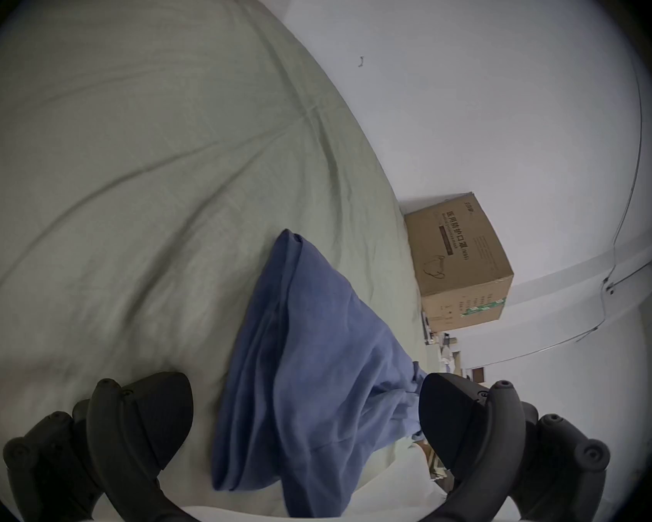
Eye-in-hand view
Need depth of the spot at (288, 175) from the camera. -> 7.8 inches
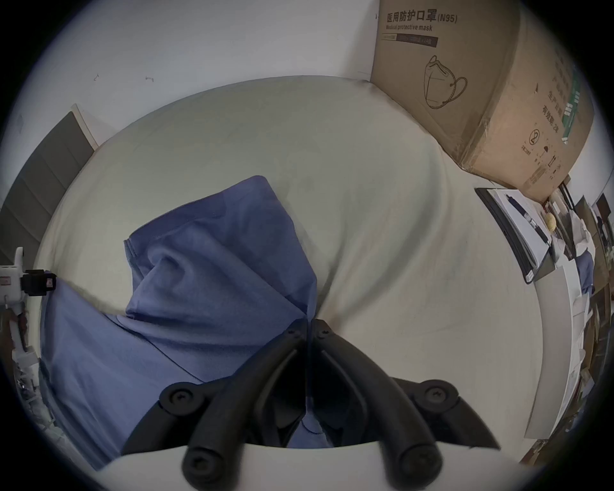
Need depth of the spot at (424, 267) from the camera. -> 5.1 inches
